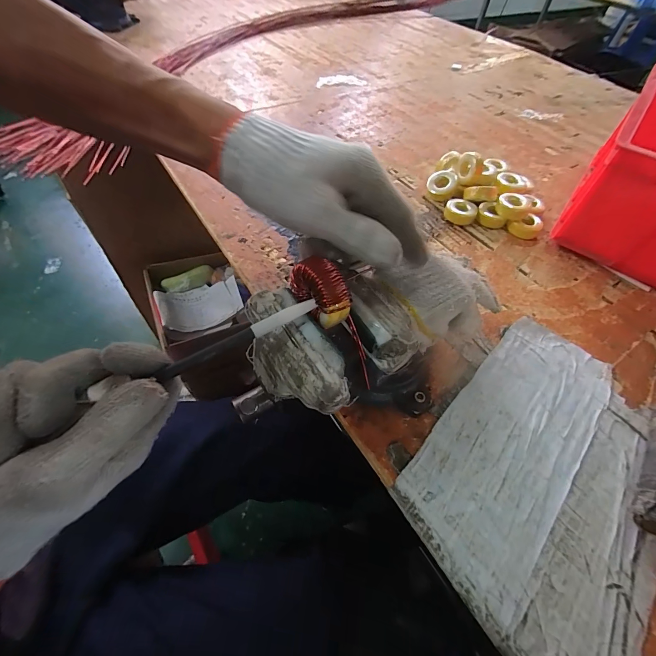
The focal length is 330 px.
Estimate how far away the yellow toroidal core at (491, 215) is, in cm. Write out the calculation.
Endpoints: (476, 219), (506, 220)
Actual span ≈ 4.8 cm
Apparent span = √((506 − 476)² + (220 − 219)²) = 30 px
Depth = focal length × actual span / apparent span = 330 × 4.8 / 30 = 52.8 cm
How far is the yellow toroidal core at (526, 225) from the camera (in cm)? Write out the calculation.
Endpoints: (506, 226), (543, 226)
Actual span ≈ 5.8 cm
Apparent span = 543 − 506 = 37 px
Depth = focal length × actual span / apparent span = 330 × 5.8 / 37 = 51.7 cm
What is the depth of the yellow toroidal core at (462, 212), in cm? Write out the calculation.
Endpoints: (443, 211), (477, 211)
Actual span ≈ 5.6 cm
Apparent span = 477 − 443 = 34 px
Depth = focal length × actual span / apparent span = 330 × 5.6 / 34 = 54.4 cm
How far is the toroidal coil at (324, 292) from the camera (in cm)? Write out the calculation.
Endpoints: (303, 259), (341, 323)
Actual span ≈ 5.2 cm
Apparent span = √((341 − 303)² + (323 − 259)²) = 74 px
Depth = focal length × actual span / apparent span = 330 × 5.2 / 74 = 23.2 cm
